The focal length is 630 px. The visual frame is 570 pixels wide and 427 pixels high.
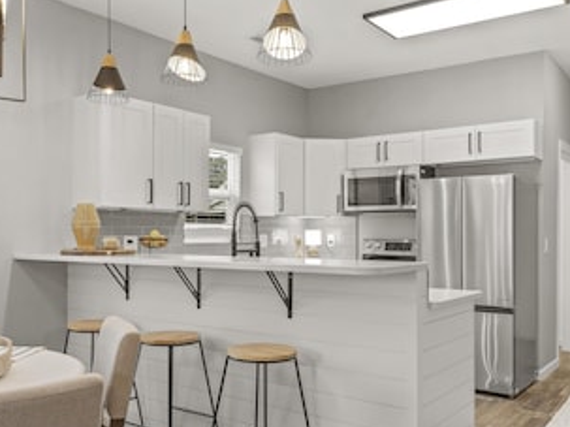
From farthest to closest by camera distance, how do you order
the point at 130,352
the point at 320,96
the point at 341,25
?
the point at 320,96 > the point at 341,25 > the point at 130,352

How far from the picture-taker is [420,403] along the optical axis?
109 inches

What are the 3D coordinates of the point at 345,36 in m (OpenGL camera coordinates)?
(0.46, 1.38, -5.02)

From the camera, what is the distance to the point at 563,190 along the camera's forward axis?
20.9 feet

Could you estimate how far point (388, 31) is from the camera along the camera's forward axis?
15.7 feet

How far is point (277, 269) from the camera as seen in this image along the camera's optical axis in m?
2.85

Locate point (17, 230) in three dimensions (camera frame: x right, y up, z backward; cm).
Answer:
(-170, -11, -388)

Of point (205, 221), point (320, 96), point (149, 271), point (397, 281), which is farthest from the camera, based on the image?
point (320, 96)

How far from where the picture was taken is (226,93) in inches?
225

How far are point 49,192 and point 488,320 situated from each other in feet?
11.3

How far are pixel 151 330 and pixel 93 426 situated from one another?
209 cm

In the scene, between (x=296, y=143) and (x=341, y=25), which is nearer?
(x=341, y=25)

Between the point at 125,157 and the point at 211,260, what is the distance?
1.44 m

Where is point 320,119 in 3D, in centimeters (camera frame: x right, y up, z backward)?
(36, 100, -681)

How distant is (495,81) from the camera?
5651mm

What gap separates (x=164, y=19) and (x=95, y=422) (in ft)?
11.8

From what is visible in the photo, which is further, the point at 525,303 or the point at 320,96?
the point at 320,96

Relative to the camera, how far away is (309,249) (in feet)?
20.9

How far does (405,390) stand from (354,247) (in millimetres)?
3521

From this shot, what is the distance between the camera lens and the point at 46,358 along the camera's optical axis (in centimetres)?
224

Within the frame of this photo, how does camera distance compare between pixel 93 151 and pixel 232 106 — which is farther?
pixel 232 106

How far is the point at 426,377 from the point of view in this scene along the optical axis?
282cm

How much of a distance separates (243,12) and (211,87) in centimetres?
118
